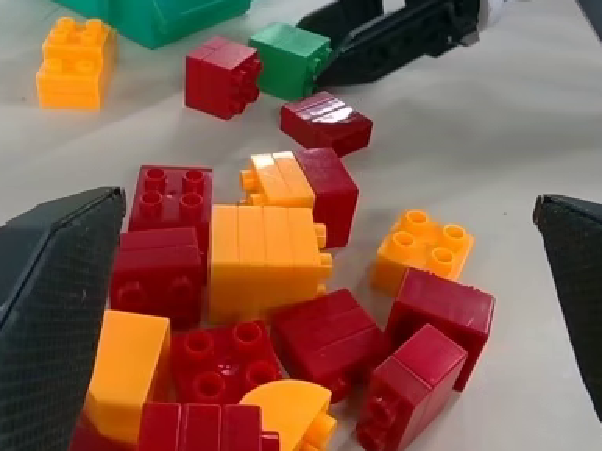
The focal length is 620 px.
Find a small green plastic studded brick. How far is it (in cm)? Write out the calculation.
Position in the image: (293, 53)
Edge pixels: (274, 94), (295, 29)
Apparent size = √((295 - 274)² + (94 - 29)²) = 68 px
Actual size ≈ 4.0 cm
Depth = focal length · actual size / apparent size = 620 · 4.0 / 68 = 36.5 cm
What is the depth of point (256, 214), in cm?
23.7
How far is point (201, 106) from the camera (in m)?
0.351
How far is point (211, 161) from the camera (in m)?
0.318
